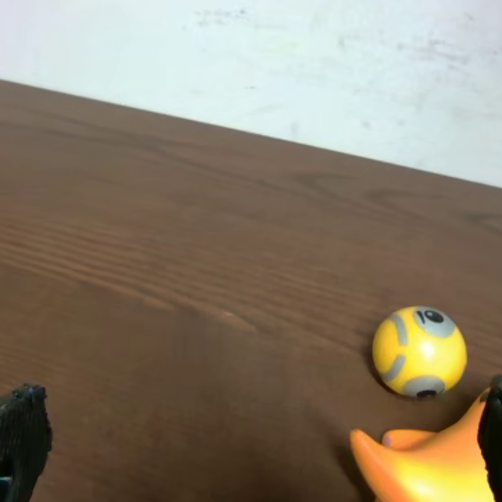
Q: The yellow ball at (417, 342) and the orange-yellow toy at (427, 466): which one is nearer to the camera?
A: the orange-yellow toy
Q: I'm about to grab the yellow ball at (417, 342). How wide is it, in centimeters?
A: 5.6 cm
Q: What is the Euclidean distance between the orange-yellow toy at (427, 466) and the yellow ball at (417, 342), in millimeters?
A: 84 mm
